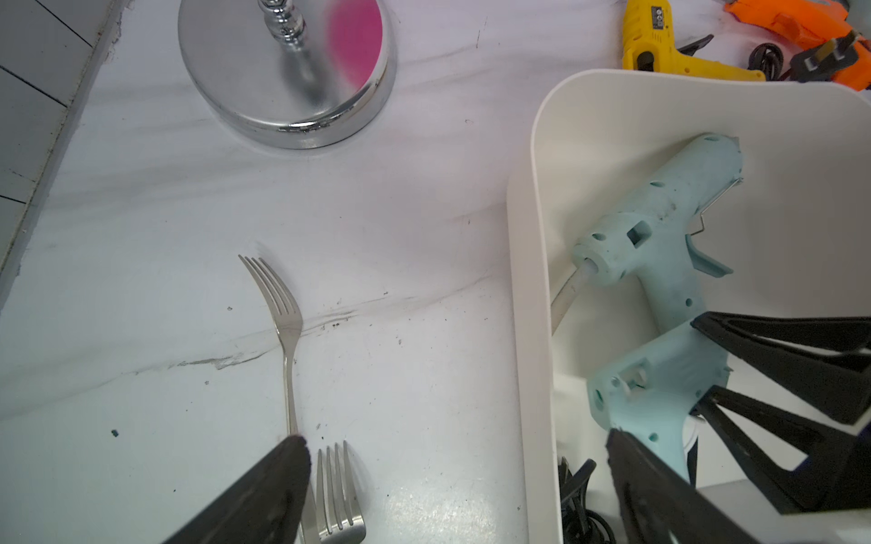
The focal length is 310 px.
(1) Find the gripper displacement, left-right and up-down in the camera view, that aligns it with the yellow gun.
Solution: 170 mm right / 126 mm up
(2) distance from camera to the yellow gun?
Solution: 254 mm
